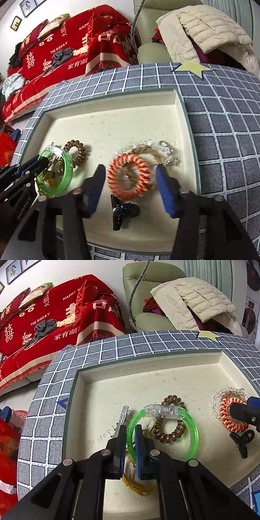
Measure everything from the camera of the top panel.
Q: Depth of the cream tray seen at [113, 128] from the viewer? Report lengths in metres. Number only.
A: 0.197
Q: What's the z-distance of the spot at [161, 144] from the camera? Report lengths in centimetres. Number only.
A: 16.1
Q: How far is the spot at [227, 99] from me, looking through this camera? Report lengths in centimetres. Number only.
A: 18.2
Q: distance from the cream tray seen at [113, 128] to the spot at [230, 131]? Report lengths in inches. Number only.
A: 7.5
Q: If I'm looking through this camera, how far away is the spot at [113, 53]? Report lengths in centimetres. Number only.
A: 69.2
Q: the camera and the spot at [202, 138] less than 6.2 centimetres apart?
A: no
